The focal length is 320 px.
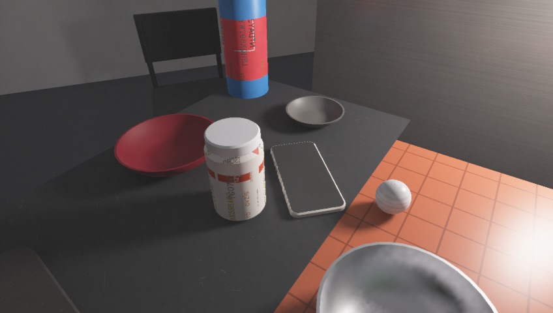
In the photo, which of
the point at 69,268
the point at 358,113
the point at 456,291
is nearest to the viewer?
the point at 456,291

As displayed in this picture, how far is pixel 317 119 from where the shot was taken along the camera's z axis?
58.5 cm

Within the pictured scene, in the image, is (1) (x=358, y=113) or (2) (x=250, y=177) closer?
(2) (x=250, y=177)

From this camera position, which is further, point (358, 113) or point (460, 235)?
point (358, 113)

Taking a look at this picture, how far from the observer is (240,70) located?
625 mm

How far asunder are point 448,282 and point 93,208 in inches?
16.58

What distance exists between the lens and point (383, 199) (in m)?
0.38

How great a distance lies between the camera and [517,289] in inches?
12.68

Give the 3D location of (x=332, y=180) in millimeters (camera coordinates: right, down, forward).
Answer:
(78, 33, 443)

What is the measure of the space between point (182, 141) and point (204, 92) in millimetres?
1303

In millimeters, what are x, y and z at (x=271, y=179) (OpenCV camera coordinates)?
(-7, 33, 458)

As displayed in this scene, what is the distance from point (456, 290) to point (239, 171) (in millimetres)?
238

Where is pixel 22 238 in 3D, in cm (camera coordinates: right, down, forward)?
(-30.3, 9.8, 37.9)

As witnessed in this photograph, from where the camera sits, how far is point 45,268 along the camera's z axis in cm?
33.6

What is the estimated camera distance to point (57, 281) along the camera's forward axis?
1.067ft

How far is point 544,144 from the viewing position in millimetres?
696

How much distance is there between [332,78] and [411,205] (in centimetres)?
57.8

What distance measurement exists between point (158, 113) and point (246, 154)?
4.529 ft

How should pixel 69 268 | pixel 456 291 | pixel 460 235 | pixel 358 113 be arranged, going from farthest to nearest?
pixel 358 113
pixel 460 235
pixel 69 268
pixel 456 291

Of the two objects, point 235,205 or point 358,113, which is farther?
point 358,113

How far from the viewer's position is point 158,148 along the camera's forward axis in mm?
517

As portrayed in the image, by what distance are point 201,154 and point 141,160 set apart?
0.09 meters

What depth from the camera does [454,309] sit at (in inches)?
11.43
